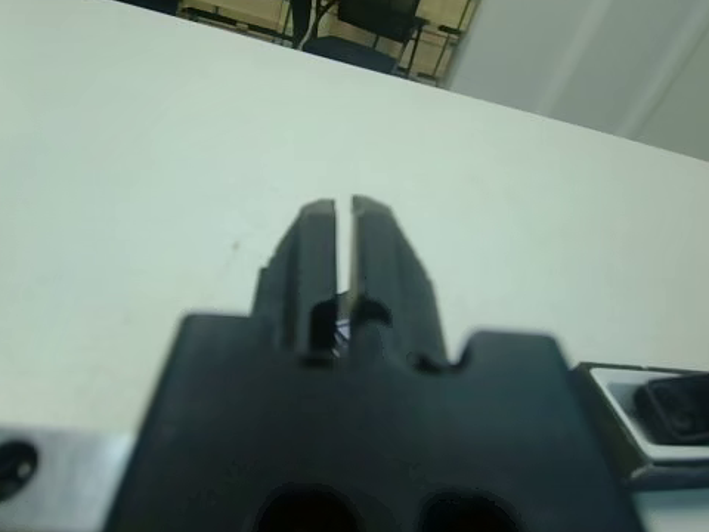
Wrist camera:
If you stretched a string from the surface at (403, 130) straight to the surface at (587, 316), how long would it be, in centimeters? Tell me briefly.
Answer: Estimated: 33.1 centimeters.
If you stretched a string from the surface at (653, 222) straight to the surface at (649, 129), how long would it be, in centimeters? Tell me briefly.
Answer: Estimated: 268.1 centimeters.
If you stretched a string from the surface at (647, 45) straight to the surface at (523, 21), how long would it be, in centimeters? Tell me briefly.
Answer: Estimated: 69.1 centimeters.
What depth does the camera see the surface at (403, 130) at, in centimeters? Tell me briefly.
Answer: Estimated at 53.6 centimeters.
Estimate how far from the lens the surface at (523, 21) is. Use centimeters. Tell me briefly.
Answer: It's roughly 247.4 centimeters from the lens.
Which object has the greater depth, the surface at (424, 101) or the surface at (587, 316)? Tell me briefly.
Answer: Looks like the surface at (424, 101).
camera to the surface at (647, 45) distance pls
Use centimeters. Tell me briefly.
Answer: Roughly 242.1 centimeters from the viewpoint.
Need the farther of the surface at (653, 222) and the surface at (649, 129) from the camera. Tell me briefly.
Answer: That's the surface at (649, 129).
